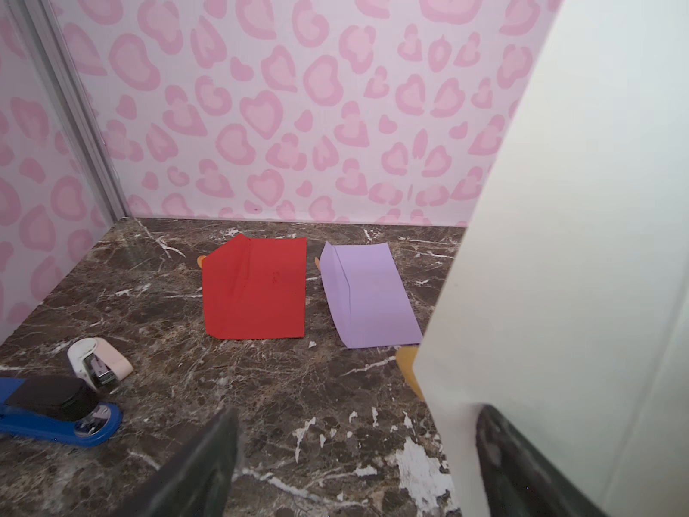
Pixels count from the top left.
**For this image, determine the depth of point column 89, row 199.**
Approximately 534 mm.

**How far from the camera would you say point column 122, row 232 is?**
Approximately 532 mm.

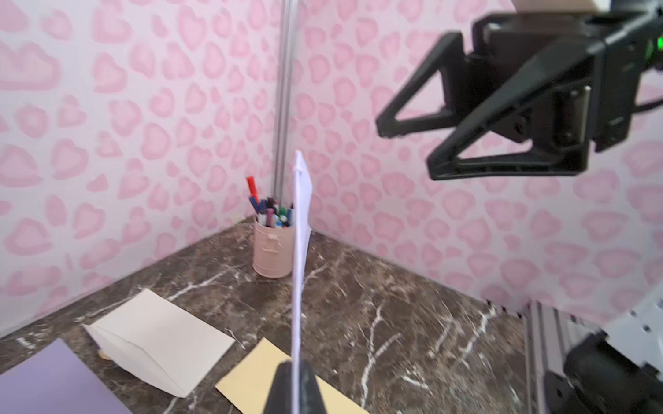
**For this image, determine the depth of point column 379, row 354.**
Approximately 514 mm.

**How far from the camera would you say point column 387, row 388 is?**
Approximately 463 mm.

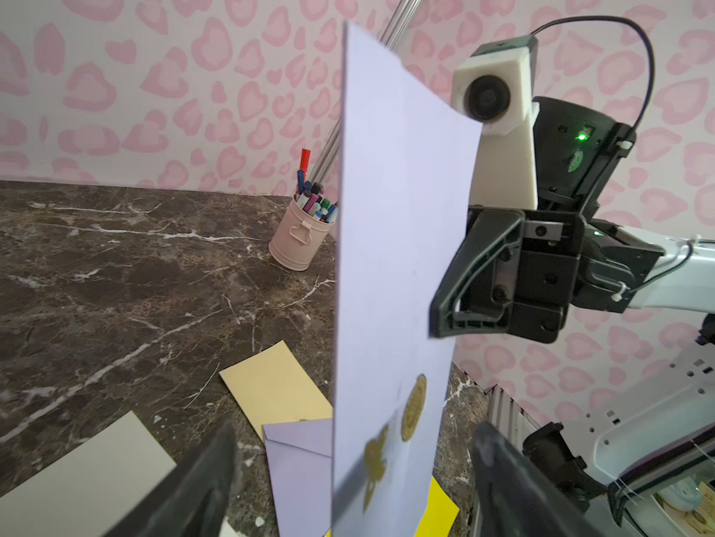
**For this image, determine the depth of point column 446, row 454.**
Approximately 478 mm.

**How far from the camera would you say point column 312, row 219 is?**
Approximately 537 mm.

